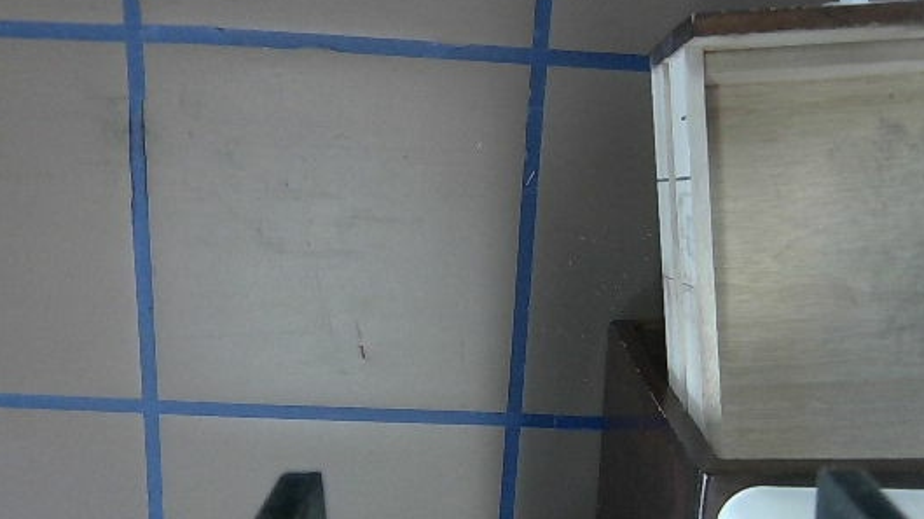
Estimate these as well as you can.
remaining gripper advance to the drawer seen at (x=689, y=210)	21 centimeters
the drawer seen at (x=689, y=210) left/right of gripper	Right
